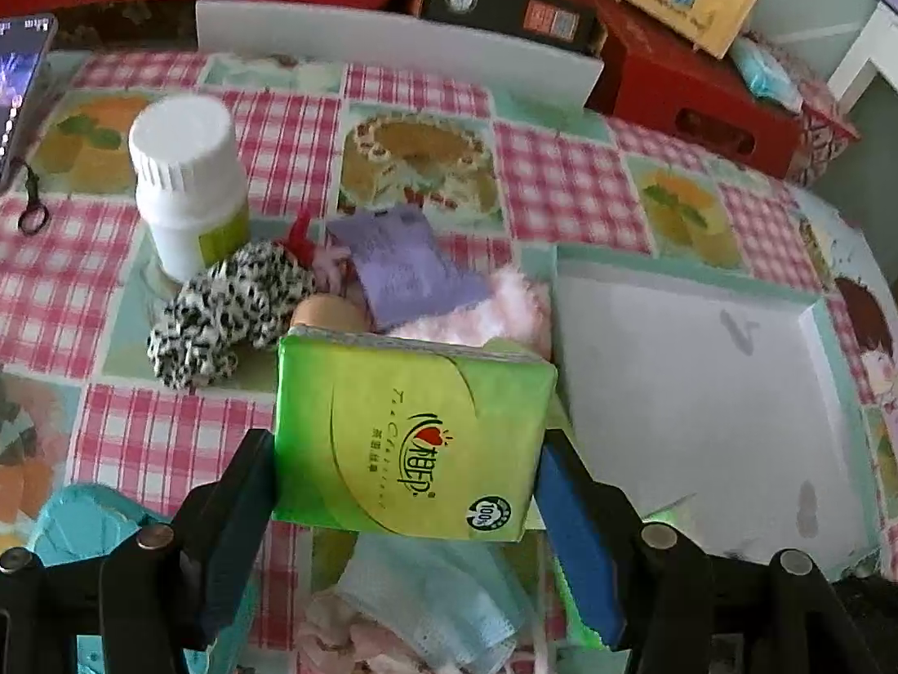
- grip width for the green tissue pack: 6.0 centimetres
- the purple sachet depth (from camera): 25.5 centimetres
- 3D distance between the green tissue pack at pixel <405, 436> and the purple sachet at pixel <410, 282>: 15.4 centimetres
